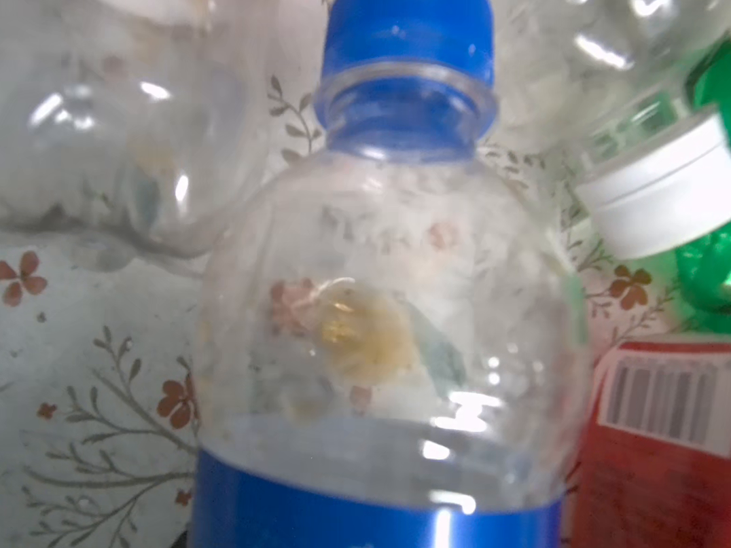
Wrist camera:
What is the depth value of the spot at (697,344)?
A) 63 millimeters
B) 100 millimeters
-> B
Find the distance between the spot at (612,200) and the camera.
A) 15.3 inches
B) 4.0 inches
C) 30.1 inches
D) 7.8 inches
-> B
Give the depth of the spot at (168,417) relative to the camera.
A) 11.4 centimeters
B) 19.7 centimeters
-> A
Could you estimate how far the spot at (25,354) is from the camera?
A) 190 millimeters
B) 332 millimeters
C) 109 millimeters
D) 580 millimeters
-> C
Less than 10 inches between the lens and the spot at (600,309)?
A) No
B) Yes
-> B
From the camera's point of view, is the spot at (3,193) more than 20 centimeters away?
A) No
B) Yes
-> A
